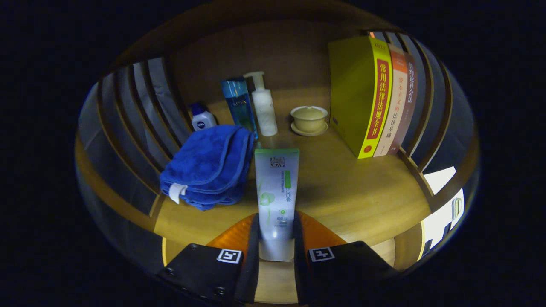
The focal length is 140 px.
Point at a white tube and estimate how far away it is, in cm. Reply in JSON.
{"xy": [279, 245], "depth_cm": 10.4}
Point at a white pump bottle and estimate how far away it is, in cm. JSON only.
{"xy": [262, 99], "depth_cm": 28.8}
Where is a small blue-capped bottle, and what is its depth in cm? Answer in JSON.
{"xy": [233, 84], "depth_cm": 23.2}
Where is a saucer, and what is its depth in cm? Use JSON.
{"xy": [296, 130], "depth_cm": 33.9}
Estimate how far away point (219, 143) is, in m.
0.23
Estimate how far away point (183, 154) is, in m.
0.23
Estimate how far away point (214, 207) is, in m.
0.21
